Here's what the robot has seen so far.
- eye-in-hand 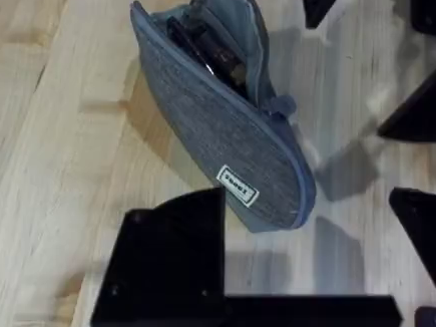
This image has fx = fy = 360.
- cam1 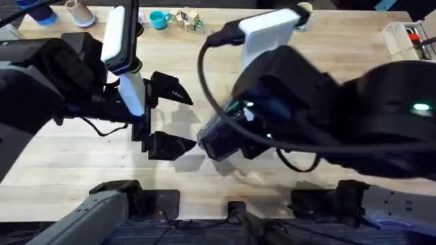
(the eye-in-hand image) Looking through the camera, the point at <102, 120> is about 35 cm away.
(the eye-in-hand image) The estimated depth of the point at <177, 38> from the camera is 33 cm.
